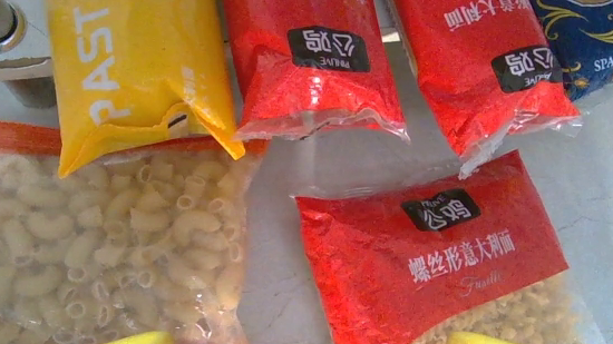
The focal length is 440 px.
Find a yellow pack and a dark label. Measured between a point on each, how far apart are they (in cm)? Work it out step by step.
Yellow pack: at (140, 72), depth ≈ 17.4 cm
Dark label: at (319, 47), depth ≈ 19.2 cm
Difference across the image ≈ 7.3 cm
Depth difference = 19.2 − 17.4 = 1.8 cm
Straight-line distance = √(difference across the image² + depth difference²) = √(7.3² + 1.8²) = 7.5 cm
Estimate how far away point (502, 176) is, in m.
0.292
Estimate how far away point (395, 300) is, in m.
0.230
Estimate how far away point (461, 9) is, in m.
0.226
